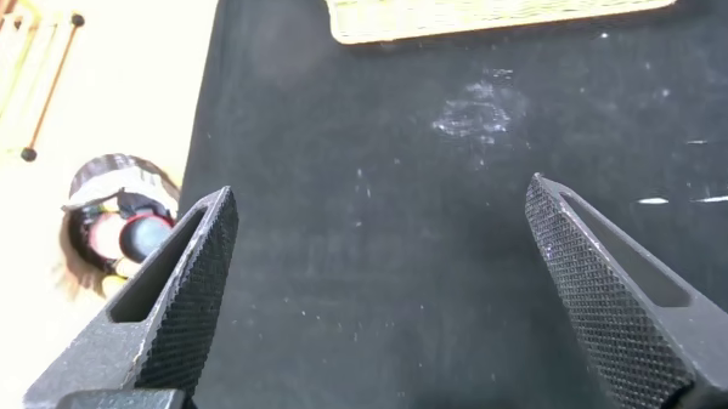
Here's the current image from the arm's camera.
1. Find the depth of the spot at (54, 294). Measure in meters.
0.955 meters
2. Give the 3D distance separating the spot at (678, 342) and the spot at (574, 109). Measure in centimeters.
40.7 centimeters
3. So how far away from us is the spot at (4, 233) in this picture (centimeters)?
106.8 centimeters
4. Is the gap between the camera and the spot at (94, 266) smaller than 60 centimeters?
nope
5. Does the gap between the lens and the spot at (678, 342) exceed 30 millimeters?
yep
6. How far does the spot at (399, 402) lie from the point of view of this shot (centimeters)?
34.1 centimeters
